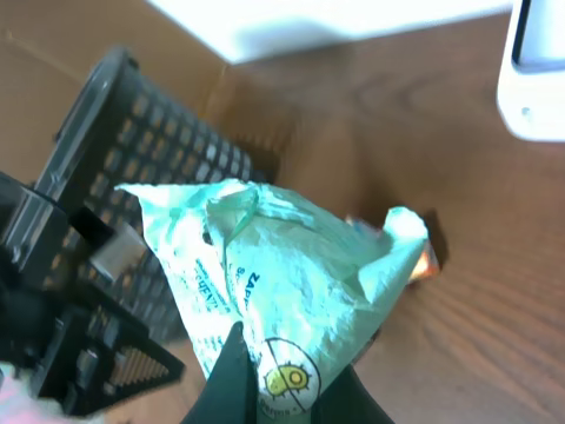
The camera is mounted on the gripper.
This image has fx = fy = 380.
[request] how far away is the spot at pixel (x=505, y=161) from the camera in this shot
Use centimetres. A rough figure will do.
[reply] about 35 centimetres
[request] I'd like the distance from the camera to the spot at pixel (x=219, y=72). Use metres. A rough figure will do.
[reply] about 0.98 metres
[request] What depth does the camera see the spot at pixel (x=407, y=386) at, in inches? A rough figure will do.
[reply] about 13 inches
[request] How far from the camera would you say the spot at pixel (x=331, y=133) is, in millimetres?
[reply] about 551 millimetres
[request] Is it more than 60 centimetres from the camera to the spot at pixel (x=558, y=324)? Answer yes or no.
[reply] no
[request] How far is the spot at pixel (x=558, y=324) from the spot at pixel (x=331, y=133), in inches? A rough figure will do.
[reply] about 14 inches
